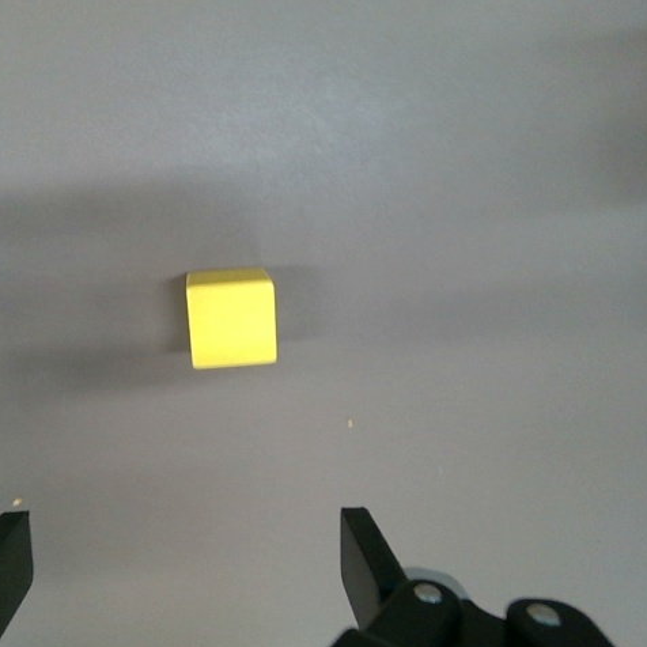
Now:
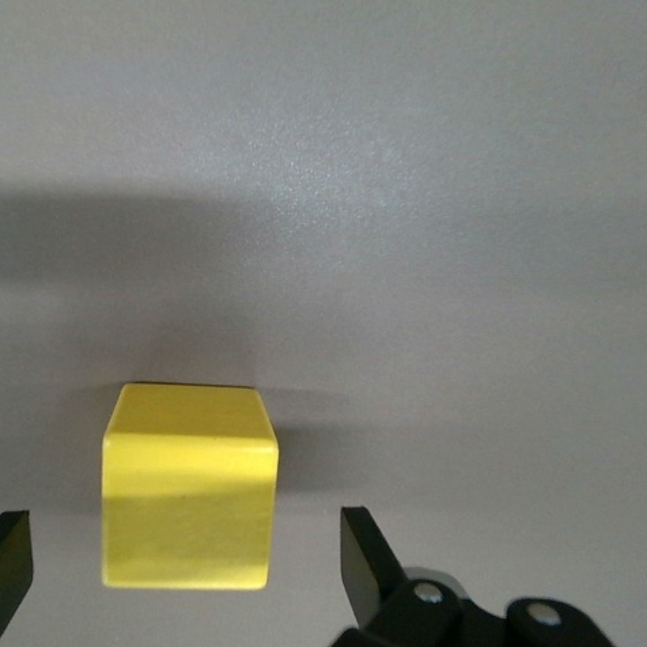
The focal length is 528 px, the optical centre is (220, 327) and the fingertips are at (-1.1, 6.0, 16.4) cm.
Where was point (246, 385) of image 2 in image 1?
[256, 265]
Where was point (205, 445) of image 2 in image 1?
[237, 285]
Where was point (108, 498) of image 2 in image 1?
[191, 319]
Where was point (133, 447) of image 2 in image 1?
[201, 291]
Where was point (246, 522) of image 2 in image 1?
[262, 323]
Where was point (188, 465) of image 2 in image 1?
[229, 297]
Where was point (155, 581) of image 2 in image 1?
[219, 361]
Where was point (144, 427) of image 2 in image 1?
[205, 282]
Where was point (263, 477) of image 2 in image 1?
[268, 298]
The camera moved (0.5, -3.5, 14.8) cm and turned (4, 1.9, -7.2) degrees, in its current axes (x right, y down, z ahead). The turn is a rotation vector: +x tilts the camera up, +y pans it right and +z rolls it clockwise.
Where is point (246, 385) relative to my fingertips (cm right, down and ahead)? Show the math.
In image 1: (256, 265)
Lens distortion: small
Without the rotation = (256, 265) rotated by (-4, -1.9, 7.2) degrees = (243, 306)
Disparity in y = 306 − 385 = -79 px
Pixels from centre = 306 − 327 = -21 px
Depth = (focal length × move down − pixels from centre × move ahead) ÷ disparity = (528 × (-3.5) − (-21) × 14.8) ÷ (-79) = (-1848 − (-310.8)) ÷ (-79) = -1537.2 ÷ (-79) = 19.5 cm
Right of the camera = (x − centre x) × depth ÷ focal length = (246 − 220) × 19.5 ÷ 528 = 1.0 cm
Down from the camera = (y − centre y) × depth ÷ focal length = (385 − 327) × 19.5 ÷ 528 = 2.1 cm
Offset = (right, down, depth) − fingertips = (1.0, 2.1, 19.5) − (-1.1, 6.0, 16.4) = (2.1, -3.9, 3.1) cm
If I closed now, would that point be between the fingertips? no
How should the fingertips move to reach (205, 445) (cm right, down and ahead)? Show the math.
In image 1: (237, 285)
Lens distortion: small
Without the rotation = (237, 285) rotated by (-4, -1.9, 7.2) degrees = (222, 323)
Disparity in y = 323 − 445 = -122 px
Pixels from centre = 323 − 327 = -4 px
Depth = (focal length × move down − pixels from centre × move ahead) ÷ disparity = (528 × (-3.5) − (-4) × 14.8) ÷ (-122) = (-1848 − (-59.2)) ÷ (-122) = -1788.8 ÷ (-122) = 14.7 cm
Right of the camera = (x − centre x) × depth ÷ focal length = (205 − 220) × 14.7 ÷ 528 = -0.4 cm
Down from the camera = (y − centre y) × depth ÷ focal length = (445 − 327) × 14.7 ÷ 528 = 3.3 cm
Offset = (right, down, depth) − fingertips = (-0.4, 3.3, 14.7) − (-1.1, 6.0, 16.4) = (0.7, -2.7, -1.7) cm
If I closed now, would that point be between the fingertips? no
